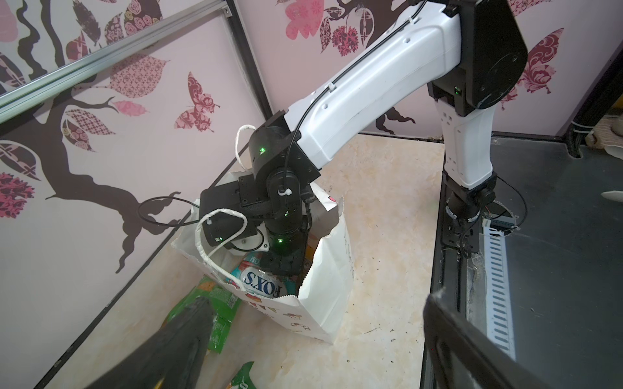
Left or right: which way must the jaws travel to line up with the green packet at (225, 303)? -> Left
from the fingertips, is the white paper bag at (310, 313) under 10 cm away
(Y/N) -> N
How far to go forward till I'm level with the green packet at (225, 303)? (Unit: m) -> Around 0.247 m
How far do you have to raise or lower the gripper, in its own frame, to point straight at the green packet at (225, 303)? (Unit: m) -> Down 0.327 m
